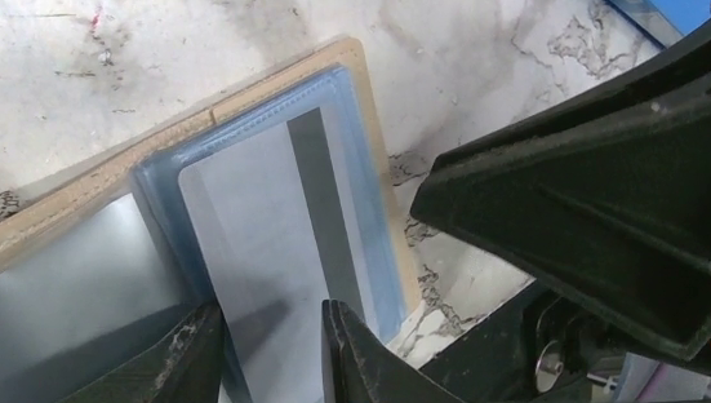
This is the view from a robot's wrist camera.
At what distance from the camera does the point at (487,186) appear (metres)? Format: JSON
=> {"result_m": 0.16}
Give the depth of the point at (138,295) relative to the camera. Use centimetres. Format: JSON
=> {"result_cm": 13}
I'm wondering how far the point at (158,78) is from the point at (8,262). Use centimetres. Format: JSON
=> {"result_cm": 6}
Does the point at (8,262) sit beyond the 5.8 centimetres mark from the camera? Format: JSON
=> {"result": true}
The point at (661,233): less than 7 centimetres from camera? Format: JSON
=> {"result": false}
